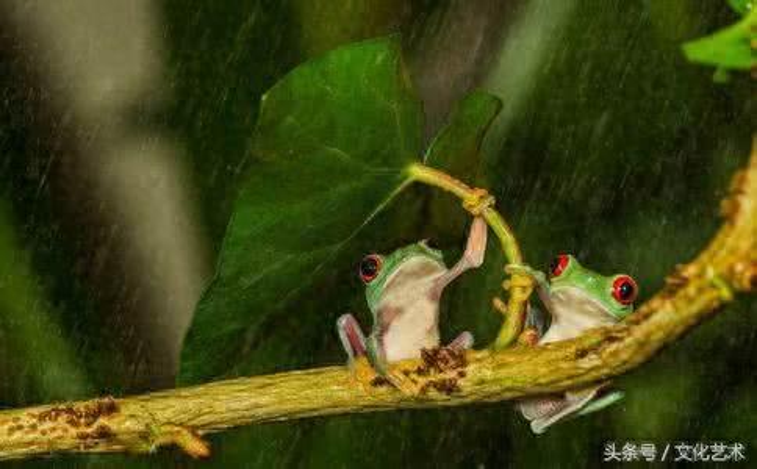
What's the camera's distance to the curved plant stem at column 507, row 247?
37.5 centimeters, roughly.

